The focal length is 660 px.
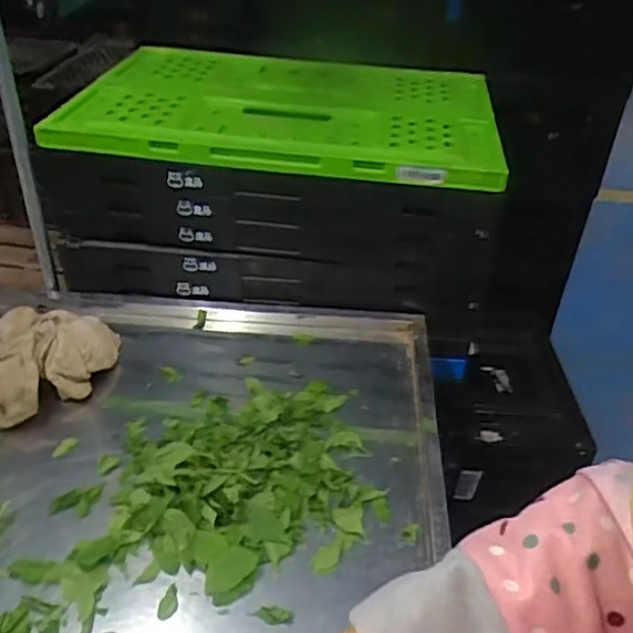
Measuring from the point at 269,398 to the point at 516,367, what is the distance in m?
0.63

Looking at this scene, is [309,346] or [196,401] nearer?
[196,401]

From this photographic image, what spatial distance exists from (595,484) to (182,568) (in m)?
0.40

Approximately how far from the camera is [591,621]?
33.8 centimetres

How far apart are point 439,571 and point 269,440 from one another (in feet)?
1.28

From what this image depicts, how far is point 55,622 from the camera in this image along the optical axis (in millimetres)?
573

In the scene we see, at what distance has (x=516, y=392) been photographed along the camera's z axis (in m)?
1.20

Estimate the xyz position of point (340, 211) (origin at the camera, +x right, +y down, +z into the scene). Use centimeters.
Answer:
(3.1, -13.4, 84.2)

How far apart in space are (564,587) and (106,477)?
50.6 cm

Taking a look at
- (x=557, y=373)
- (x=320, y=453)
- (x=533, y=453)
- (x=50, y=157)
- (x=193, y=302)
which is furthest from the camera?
(x=557, y=373)

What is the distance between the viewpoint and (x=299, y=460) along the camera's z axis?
71.1 centimetres

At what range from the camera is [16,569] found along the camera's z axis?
61.6cm

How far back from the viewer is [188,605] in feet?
1.94

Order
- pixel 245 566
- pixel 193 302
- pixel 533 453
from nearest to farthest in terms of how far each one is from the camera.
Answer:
pixel 245 566 < pixel 193 302 < pixel 533 453

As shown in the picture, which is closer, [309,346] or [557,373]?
[309,346]

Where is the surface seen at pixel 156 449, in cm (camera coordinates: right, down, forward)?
(-17.1, 14.3, 70.3)

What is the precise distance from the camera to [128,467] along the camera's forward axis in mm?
702

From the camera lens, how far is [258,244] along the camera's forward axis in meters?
0.88

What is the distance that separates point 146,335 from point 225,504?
14.02 inches

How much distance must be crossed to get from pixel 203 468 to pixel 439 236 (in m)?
0.42

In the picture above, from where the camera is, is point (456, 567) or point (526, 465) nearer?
point (456, 567)

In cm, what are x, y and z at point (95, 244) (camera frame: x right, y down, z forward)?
(-29.7, -9.7, 88.2)

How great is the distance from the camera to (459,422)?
1.14 m
